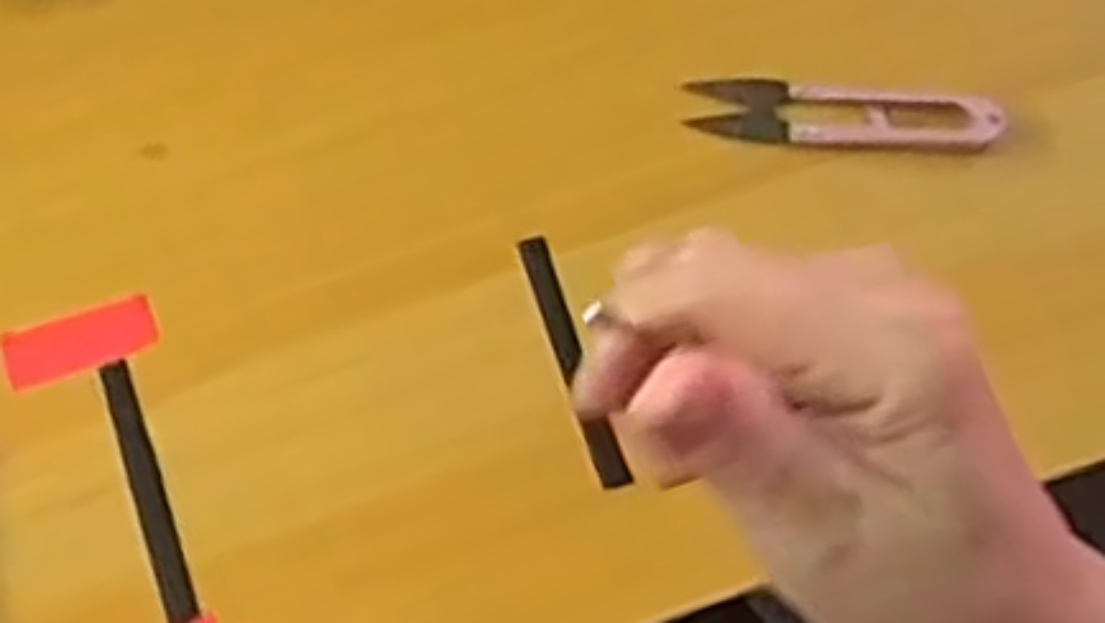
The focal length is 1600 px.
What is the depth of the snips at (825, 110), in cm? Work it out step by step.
Opposite edges: (687, 95), (1008, 122)
Physical span ≈ 10.7 cm
Apparent span = √((1008 − 687)² + (122 − 95)²) = 322 px
Distance = focal length × physical span ÷ apparent span = 1600 × 10.7 ÷ 322 = 53.2 cm
